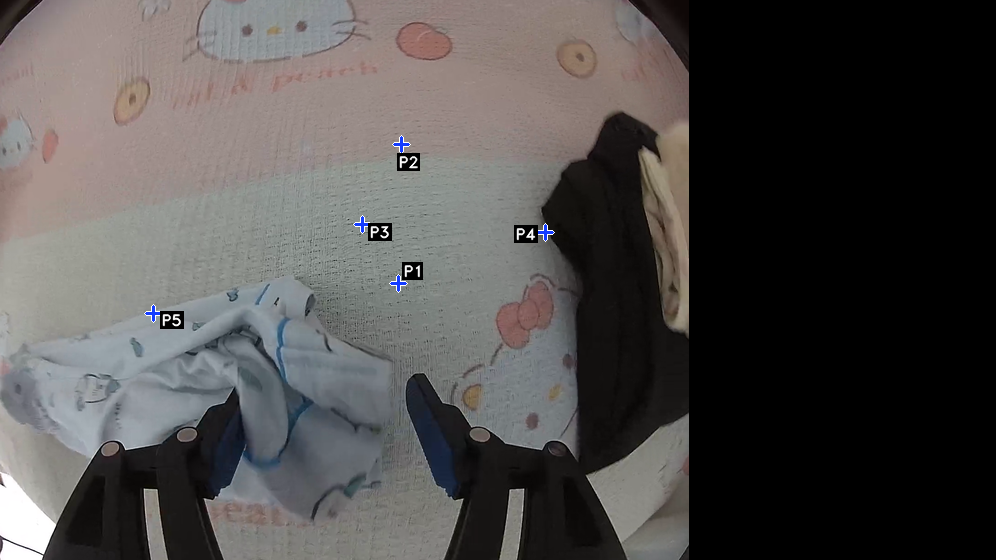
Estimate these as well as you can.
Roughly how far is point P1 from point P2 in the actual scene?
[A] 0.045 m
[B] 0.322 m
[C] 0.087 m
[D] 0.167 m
[C]
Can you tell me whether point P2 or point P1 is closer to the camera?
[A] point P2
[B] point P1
[B]
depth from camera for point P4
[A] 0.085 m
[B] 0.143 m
[B]
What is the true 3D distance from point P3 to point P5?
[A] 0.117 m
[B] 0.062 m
[A]
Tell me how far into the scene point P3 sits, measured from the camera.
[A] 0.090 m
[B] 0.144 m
[B]
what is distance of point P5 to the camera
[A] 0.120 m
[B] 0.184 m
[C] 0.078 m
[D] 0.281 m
[A]
